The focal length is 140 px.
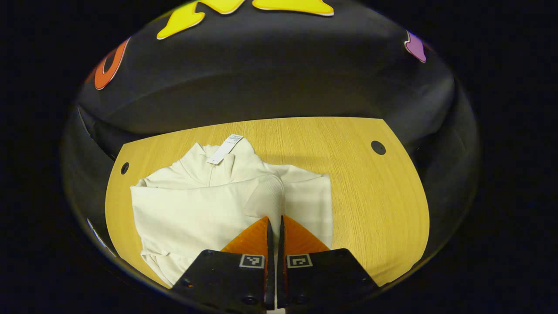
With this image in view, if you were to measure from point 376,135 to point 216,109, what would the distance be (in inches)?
17.59

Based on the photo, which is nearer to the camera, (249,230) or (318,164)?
(249,230)

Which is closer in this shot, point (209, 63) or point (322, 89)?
point (209, 63)

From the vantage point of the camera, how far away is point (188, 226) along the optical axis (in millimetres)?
189

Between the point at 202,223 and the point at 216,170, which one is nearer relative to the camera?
the point at 202,223

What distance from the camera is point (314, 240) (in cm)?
9.3

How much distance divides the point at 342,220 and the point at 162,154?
1.491 feet

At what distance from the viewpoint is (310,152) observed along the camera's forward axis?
11.80 inches

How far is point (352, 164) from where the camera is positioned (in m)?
0.287

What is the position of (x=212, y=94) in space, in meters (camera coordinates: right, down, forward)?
(-0.136, -0.154, 0.236)

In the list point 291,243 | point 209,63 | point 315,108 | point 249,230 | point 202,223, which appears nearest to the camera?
point 291,243

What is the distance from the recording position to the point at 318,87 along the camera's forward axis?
0.256 meters

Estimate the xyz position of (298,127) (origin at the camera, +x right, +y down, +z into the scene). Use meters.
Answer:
(0.051, -0.096, 0.340)

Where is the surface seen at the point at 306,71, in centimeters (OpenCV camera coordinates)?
(5.3, -19.2, 21.2)

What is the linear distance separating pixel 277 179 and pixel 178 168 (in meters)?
0.238

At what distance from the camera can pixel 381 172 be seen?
0.910ft

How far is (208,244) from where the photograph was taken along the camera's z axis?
176mm

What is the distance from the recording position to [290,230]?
11.2 cm

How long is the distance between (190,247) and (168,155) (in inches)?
9.98

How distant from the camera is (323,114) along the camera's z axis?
349mm

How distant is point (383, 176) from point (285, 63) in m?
0.356

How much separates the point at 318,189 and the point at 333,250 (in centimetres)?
18.1

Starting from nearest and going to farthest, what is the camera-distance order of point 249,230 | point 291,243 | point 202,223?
point 291,243, point 249,230, point 202,223
